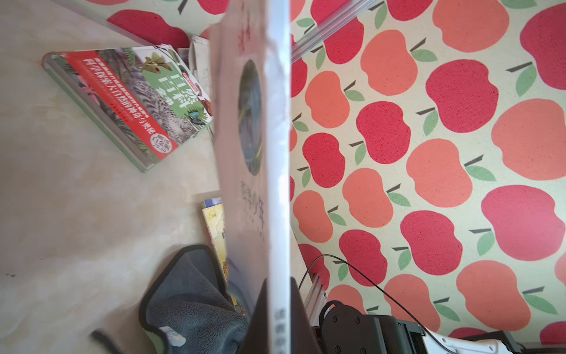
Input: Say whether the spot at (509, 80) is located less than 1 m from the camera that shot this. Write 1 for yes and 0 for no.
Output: 1
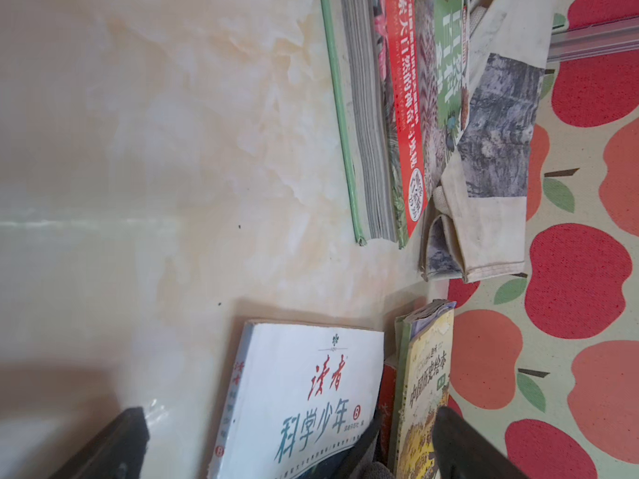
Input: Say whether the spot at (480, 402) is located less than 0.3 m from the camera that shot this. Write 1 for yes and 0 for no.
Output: 0
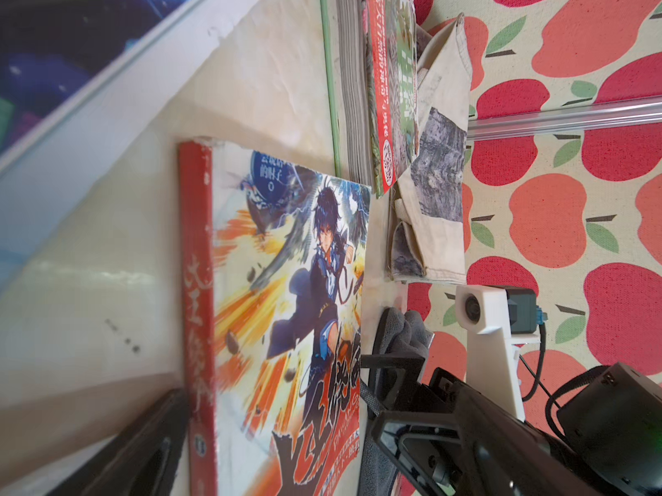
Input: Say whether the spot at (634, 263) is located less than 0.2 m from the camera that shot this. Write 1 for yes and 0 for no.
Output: 0
